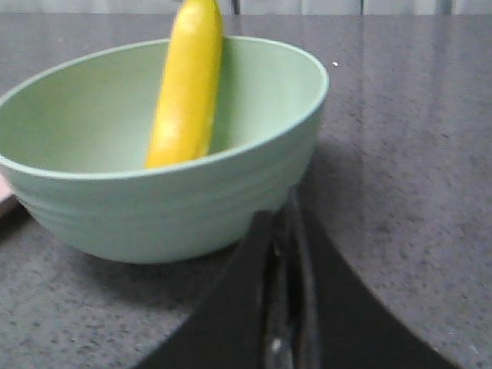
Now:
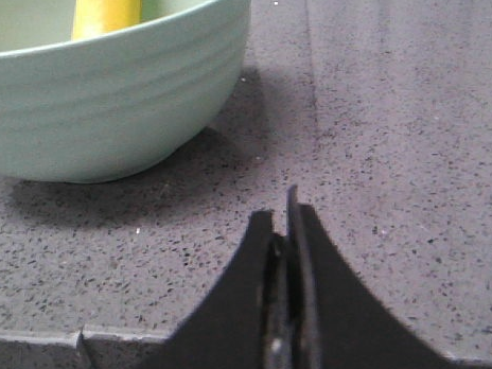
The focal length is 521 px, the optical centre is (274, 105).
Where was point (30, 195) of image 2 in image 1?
[107, 266]
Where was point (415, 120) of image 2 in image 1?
[469, 221]
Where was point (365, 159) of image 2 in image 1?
[419, 262]
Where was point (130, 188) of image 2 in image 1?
[198, 268]
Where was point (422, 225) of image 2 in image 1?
[472, 345]
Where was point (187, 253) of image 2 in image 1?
hidden
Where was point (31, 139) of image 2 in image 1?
[120, 233]
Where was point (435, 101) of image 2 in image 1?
[490, 200]
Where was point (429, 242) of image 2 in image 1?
[478, 365]
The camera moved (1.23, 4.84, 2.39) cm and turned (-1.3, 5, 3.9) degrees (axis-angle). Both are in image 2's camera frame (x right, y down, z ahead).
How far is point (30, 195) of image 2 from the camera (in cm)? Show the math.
In image 1: (107, 266)
Lens distortion: small
Corrected for the turn = (107, 266) rotated by (1.3, -5, -3.9) degrees = (68, 271)
Parallax in y = 271 - 195 = 76 px
Pixels from centre = 271 - 105 = 166 px
Depth = (focal length × move down - pixels from centre × move ahead) / parallax = (521 × 4.84 - 166 × 2.39) / 76 = (2521.64 - 396.74) / 76 = 2124.9 / 76 = 28.0 cm
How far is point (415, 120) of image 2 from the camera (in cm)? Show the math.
In image 1: (469, 221)
Lens distortion: small
Corrected for the turn = (469, 221) rotated by (1.3, -5, -3.9) degrees = (425, 194)
Parallax in y = 194 - 120 = 74 px
Pixels from centre = 194 - 105 = 89 px
Depth = (focal length × move down - pixels from centre × move ahead) / parallax = (521 × 4.84 - 89 × 2.39) / 74 = (2521.64 - 212.71) / 74 = 2308.93 / 74 = 31.2 cm
